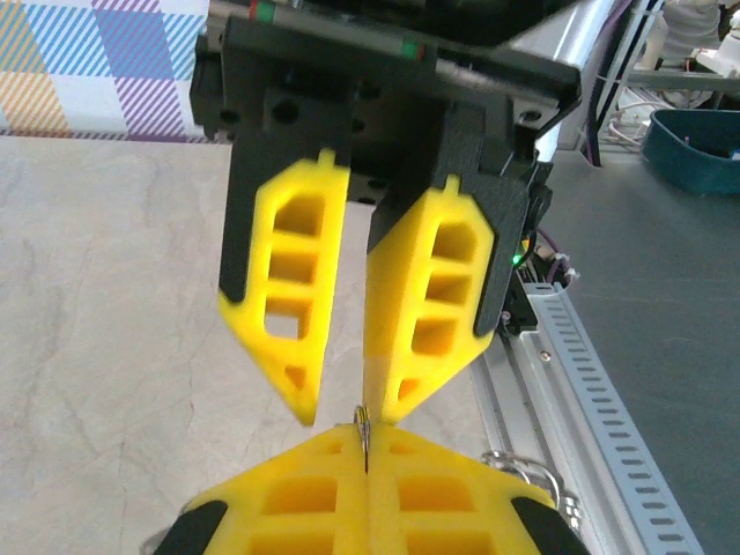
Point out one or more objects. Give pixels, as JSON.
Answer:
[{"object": "teal bin", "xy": [700, 145]}]

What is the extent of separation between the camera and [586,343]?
0.440 m

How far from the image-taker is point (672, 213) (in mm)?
623

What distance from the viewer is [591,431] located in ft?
1.216

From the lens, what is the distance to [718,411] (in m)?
0.394

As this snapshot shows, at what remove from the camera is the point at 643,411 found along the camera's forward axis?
1.276 feet

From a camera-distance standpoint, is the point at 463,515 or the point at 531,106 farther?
the point at 531,106

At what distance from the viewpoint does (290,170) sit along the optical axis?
9.8 centimetres

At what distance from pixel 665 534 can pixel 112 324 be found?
0.476 metres

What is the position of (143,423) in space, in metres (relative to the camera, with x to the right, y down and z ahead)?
(-0.170, 0.112, 0.348)

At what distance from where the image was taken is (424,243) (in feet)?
0.348

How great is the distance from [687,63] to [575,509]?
1272mm

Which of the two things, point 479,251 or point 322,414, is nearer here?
point 479,251

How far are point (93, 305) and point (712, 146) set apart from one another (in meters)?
0.928

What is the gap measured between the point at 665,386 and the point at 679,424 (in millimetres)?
38

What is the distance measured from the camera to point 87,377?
1.226 ft

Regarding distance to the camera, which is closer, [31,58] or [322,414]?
[322,414]

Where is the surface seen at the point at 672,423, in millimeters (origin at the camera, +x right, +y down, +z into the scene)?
(263, 123, 382)
